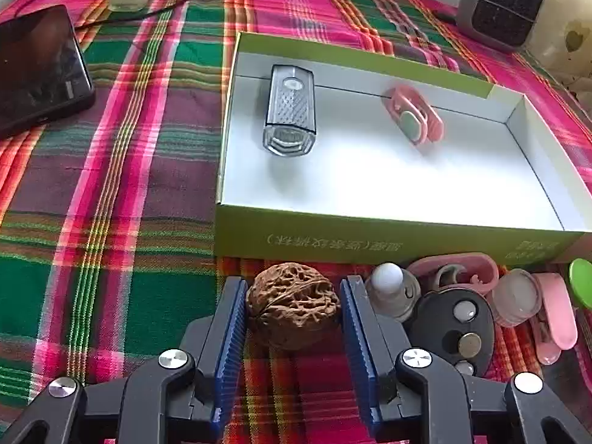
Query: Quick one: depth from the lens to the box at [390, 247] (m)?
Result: 0.157
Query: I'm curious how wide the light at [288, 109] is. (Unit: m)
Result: 0.026
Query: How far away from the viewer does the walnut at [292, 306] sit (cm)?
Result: 10.5
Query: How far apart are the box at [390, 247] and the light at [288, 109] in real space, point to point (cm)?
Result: 9.1
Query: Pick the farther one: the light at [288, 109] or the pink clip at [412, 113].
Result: pink clip
